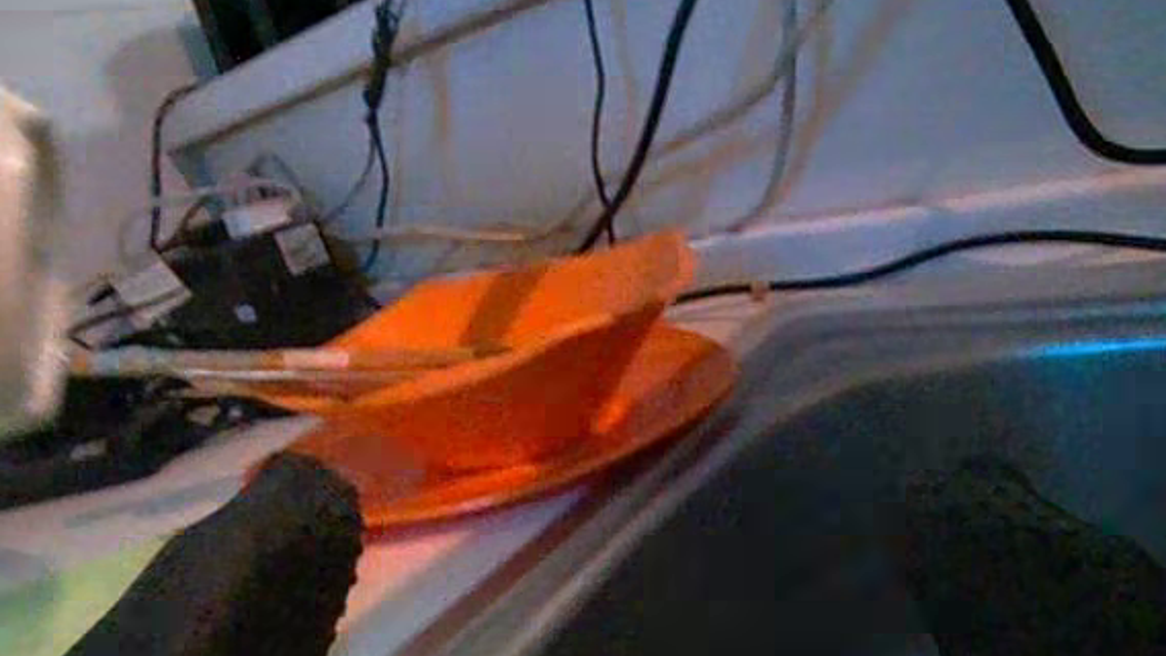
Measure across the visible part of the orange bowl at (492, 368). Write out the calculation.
True span ≈ 12.6 cm
Edges: (312, 407), (645, 336)
Span in the image = √((645 − 312)² + (407 − 336)²) = 340 px
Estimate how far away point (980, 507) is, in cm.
8.7
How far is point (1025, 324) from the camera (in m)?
0.330
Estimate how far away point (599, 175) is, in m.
0.490
